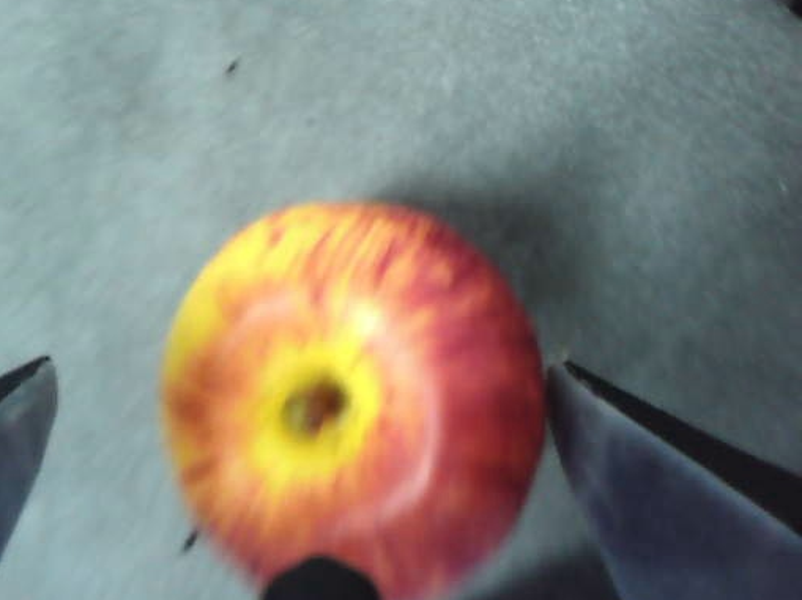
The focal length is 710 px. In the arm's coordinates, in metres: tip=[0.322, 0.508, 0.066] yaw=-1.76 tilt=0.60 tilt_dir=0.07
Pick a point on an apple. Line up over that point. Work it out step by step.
Apple: pixel (352, 375)
Spot straight below the gripper: (309, 375)
Offset right in the picture ≈ 0.010 m
Offset up in the picture ≈ 0.000 m
Picture right, in the arm's axes = (cos(yaw), sin(yaw)) = (cos(-1.76), sin(-1.76)) = (-0.188, -0.982)
Picture up, in the arm's axes = (-sin(yaw), cos(yaw)) = (0.982, -0.188)
Move = offset right × picture right + offset up × picture up = 0.010 × (-0.188, -0.982) + 0.000 × (0.982, -0.188) = (-0.002, -0.010) m
Goal = tip + move = (0.322, 0.508) + (-0.002, -0.010) = (0.320, 0.498) m
Distance to move = √((-0.002)² + (-0.010)²) = 0.010 m
Lined up before the move (within 0.02 m)? 0.010 < 0.02, so yes
